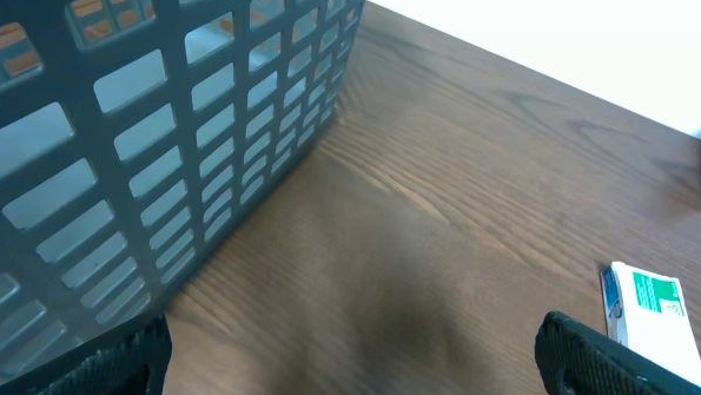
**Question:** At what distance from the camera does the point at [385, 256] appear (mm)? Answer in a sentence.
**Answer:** The camera's distance to the point at [385, 256] comes out to 315 millimetres.

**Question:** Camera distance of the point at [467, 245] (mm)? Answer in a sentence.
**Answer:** Relative to the camera, the point at [467, 245] sits at a depth of 334 millimetres.

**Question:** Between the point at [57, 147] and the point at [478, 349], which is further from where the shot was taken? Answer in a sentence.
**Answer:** Between the point at [478, 349] and the point at [57, 147], the object deeper in the scene is the point at [478, 349].

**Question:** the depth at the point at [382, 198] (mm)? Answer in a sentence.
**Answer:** By my estimate, the point at [382, 198] is 351 millimetres from the camera.

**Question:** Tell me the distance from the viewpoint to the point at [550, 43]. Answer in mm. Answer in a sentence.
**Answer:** The camera's distance to the point at [550, 43] comes out to 522 millimetres.

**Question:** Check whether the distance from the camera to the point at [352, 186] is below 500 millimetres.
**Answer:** Yes

